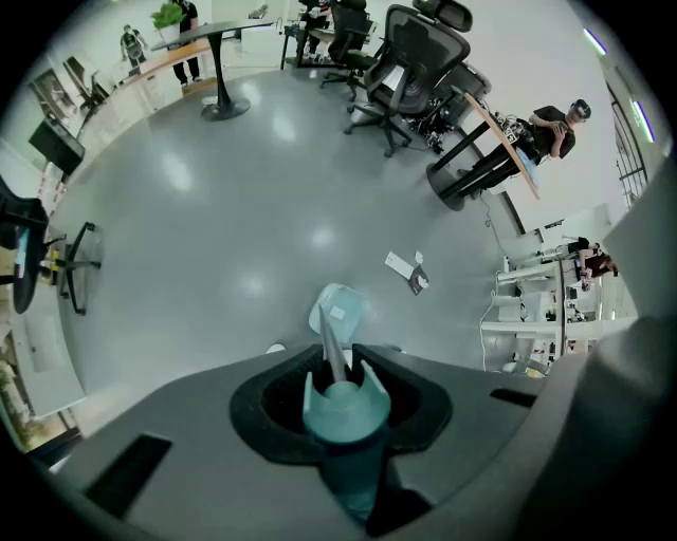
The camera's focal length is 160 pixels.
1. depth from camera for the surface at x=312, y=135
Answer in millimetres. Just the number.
995
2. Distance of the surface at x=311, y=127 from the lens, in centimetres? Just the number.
101.2
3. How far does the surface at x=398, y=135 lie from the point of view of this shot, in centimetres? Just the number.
132.3
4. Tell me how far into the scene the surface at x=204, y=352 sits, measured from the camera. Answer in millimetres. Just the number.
599
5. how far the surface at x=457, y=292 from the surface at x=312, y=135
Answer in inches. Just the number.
66.6
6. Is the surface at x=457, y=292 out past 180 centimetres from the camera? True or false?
false
